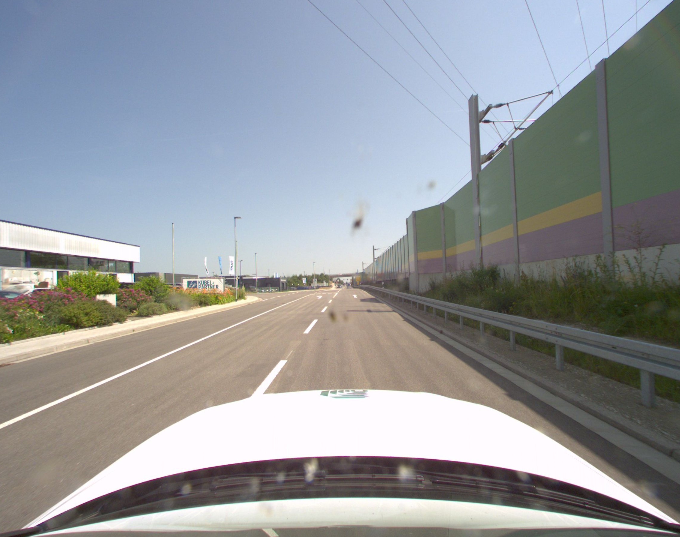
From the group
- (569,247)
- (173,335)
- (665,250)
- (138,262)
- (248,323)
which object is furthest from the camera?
(138,262)

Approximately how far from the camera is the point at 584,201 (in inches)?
305

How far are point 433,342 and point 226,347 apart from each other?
5.19 meters

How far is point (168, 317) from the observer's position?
1518cm

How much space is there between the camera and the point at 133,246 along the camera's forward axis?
1474 inches

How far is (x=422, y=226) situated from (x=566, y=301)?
546 inches

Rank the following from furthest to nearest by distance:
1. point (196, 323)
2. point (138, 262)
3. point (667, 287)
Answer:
point (138, 262) > point (196, 323) > point (667, 287)

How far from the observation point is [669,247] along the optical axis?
571cm

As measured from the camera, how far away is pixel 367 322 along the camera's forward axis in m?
10.9

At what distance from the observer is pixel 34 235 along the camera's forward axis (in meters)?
25.7

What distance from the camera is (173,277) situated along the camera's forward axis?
21189 millimetres

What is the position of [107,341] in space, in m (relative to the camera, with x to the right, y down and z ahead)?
(-7.60, 2.38, 9.45)

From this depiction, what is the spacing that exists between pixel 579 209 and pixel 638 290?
10.6ft

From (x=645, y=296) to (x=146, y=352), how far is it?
35.5ft

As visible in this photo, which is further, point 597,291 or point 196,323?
point 196,323

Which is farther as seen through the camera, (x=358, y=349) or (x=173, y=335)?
(x=173, y=335)

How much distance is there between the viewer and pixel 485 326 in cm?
853

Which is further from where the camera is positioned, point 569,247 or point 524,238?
point 524,238

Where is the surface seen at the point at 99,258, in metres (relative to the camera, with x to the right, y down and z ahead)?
(-26.52, -1.05, 32.20)

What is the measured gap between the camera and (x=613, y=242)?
6.89 m

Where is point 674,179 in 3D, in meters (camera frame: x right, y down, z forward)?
(6.38, -1.66, 5.61)

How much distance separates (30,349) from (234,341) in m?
5.63

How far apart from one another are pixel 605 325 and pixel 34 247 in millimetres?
37617
